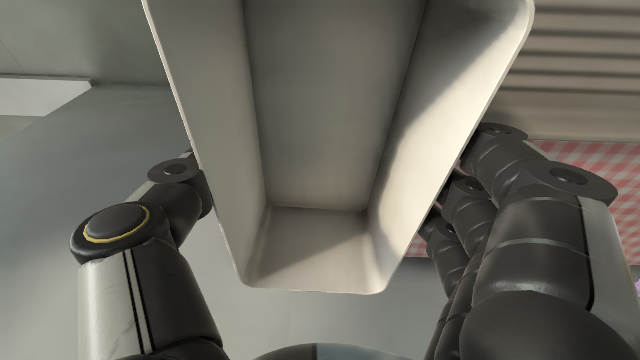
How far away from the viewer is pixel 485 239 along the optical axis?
3.92 inches

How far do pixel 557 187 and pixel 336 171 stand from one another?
183mm

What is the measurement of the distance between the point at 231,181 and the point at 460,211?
13.5cm

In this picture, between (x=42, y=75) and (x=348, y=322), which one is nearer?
(x=348, y=322)

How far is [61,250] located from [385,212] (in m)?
0.619

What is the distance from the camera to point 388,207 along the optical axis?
8.32 inches

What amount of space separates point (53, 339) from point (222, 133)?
488mm

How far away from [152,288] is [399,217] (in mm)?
156

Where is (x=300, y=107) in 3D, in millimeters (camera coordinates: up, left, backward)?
(58, 16, -202)

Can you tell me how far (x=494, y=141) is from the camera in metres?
0.106

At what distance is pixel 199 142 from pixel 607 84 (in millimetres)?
359

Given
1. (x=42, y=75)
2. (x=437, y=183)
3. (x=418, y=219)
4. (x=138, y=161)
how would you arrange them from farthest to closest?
1. (x=42, y=75)
2. (x=138, y=161)
3. (x=418, y=219)
4. (x=437, y=183)

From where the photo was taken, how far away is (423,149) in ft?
0.497

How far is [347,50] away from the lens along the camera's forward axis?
0.172 metres

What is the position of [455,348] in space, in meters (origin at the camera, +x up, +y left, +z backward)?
(-0.045, -0.036, -0.067)

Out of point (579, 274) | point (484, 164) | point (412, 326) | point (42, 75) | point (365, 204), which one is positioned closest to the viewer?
point (579, 274)

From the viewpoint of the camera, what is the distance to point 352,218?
0.281m

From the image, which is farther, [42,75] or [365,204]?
[42,75]

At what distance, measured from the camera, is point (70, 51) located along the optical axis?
95.2 centimetres

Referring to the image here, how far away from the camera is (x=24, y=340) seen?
37.5 cm

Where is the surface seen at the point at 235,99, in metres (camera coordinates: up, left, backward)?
(0.051, 0.054, -0.162)

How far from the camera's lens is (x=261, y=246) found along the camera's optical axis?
0.250 metres
